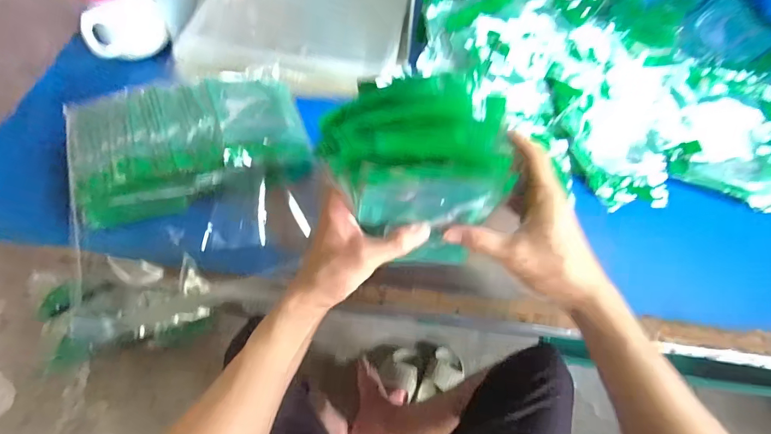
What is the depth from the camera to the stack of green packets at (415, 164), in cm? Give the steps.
Edges: (317, 154), (513, 154)
Actual span across the line of sight ≈ 16.1 cm
Span in pixels = 513 - 317 = 196 px
Focal length ≈ 400 px
Depth = focal length · actual span / span in pixels = 400 · 16.1 / 196 = 32.9 cm
